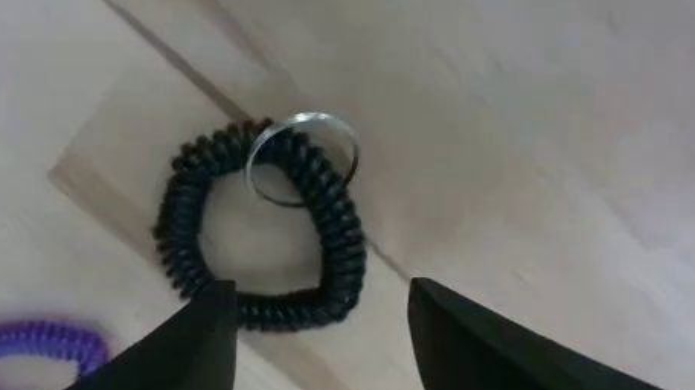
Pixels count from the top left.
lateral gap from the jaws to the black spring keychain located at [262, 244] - 0.6 inches to the left.
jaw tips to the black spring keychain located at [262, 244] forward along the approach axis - 0.7 inches.
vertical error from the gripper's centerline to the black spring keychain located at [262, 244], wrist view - 0.3 inches up.
